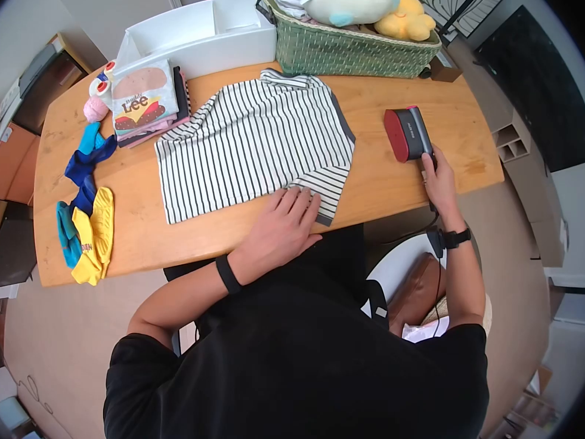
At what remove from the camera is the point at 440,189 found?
386mm

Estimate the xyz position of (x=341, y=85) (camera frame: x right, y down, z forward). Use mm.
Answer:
(124, -322, 473)

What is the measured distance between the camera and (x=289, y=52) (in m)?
0.377

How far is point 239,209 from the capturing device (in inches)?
16.46

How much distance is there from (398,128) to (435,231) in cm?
23.3

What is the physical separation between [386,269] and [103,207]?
961 millimetres

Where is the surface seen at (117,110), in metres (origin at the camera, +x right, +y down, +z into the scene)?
(-0.342, -0.219, 0.312)

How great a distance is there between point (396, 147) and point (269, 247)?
1.131 feet

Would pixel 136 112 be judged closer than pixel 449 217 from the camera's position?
Yes

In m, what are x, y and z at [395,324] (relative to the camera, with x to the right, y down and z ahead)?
(0.399, 0.397, 0.739)

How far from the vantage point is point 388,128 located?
1.497 feet

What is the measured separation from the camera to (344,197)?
1.477 feet

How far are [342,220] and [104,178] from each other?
0.545 m

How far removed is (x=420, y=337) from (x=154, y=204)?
930 mm

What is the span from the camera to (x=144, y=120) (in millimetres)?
338

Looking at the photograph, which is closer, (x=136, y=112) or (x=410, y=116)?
(x=136, y=112)

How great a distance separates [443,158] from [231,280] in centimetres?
48.9

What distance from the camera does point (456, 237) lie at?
366 mm

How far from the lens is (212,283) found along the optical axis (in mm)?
350

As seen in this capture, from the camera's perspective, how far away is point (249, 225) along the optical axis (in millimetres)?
414
